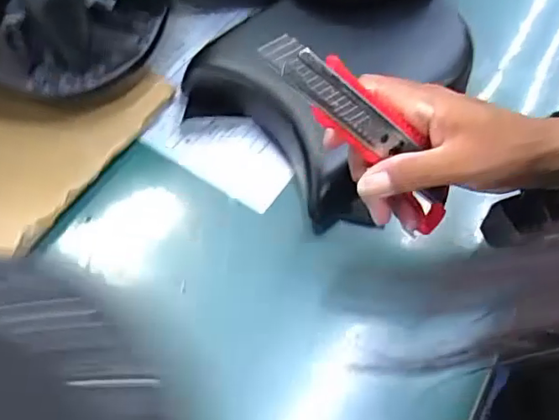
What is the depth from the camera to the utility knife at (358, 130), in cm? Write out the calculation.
Opposite edges: (280, 35), (445, 214)
Real size across the line of sight ≈ 13.5 cm
Apparent size = √((445 - 280)² + (214 - 35)²) = 243 px
Focal length ≈ 570 px
Distance from the camera = focal length · real size / apparent size = 570 · 13.5 / 243 = 31.7 cm
